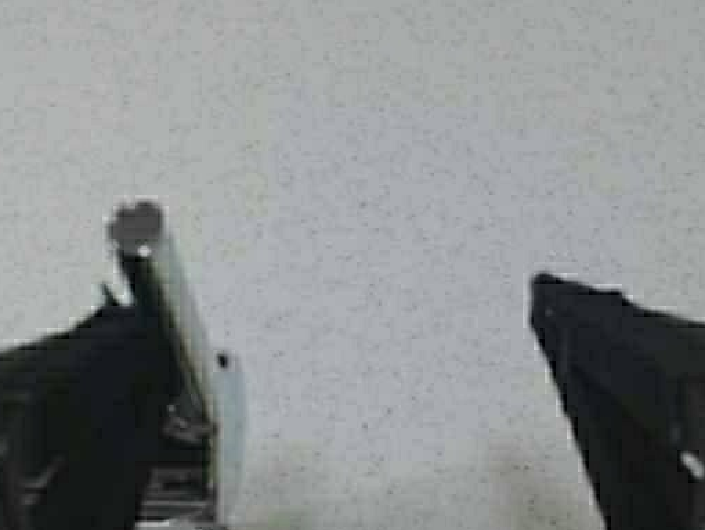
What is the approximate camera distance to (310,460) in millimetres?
341

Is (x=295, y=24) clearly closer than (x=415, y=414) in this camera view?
No

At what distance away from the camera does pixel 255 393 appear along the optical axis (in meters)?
0.361

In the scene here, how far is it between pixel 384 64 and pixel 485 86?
0.053 metres

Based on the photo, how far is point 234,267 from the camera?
0.395 metres

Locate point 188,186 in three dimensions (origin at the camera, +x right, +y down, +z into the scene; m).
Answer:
(-0.077, -0.037, 0.427)

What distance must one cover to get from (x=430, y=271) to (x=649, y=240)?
0.091m

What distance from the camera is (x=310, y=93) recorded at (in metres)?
0.438

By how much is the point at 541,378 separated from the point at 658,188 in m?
0.100

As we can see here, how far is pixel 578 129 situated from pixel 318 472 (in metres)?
0.188

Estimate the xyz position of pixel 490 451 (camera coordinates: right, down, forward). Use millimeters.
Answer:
(51, 69, 328)

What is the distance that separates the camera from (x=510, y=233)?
37.3 cm

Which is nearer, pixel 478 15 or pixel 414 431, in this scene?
pixel 414 431

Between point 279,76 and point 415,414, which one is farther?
point 279,76

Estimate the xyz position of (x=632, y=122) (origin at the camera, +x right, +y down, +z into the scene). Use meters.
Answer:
(0.125, -0.064, 0.388)

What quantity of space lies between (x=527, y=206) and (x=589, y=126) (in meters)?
0.051

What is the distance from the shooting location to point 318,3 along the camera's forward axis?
1.547 ft

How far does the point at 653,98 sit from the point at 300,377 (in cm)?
20.0

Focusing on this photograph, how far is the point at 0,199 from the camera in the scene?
446 mm

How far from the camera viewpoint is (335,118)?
1.396 feet

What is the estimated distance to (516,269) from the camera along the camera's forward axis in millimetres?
364
